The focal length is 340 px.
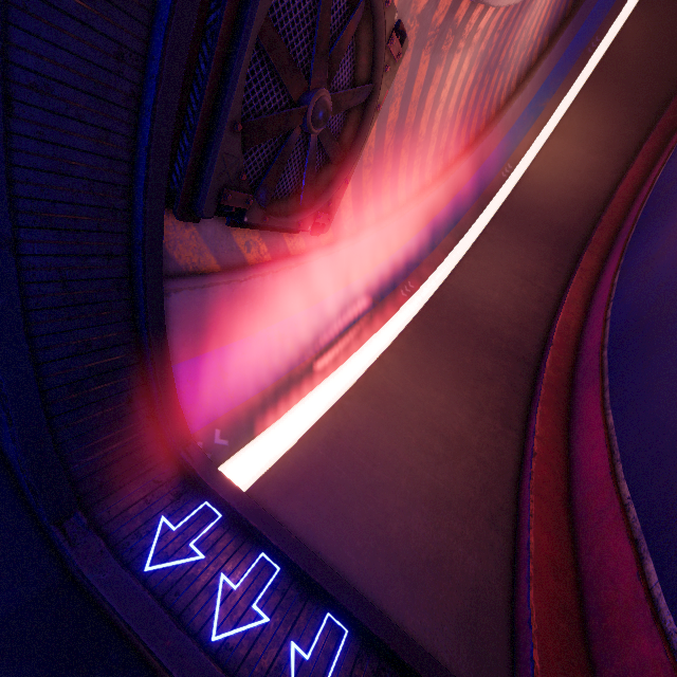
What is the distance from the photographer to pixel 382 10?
7453mm

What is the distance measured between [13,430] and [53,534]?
5.04ft

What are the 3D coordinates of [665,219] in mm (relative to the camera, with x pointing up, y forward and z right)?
(6114, 17391, 16820)

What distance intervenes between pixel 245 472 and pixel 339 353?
18.4 feet

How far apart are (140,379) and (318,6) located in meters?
7.65

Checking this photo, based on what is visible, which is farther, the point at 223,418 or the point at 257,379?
the point at 257,379

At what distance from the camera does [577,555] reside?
888 cm

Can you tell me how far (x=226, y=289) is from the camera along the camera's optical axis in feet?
27.4

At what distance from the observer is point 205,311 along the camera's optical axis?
7863 millimetres

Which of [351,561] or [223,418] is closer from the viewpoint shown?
[351,561]

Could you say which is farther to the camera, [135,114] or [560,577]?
[560,577]

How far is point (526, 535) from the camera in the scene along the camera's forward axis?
29.7 ft

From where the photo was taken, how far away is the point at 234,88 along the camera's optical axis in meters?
5.49

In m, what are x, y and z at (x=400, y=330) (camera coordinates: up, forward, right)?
(0.39, 16.56, 3.03)

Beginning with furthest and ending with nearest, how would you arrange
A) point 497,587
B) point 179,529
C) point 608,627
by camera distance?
point 497,587 → point 608,627 → point 179,529

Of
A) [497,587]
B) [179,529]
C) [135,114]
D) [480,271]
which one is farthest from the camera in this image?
[480,271]

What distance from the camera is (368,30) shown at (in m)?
8.02

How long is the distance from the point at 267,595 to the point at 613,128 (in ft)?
125

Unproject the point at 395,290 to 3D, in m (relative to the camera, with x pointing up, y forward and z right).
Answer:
(2.43, 17.09, 2.86)

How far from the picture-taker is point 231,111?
18.6 ft

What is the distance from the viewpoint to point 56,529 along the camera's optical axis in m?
4.69

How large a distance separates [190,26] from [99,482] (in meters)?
7.09

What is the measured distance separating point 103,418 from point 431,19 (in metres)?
14.6
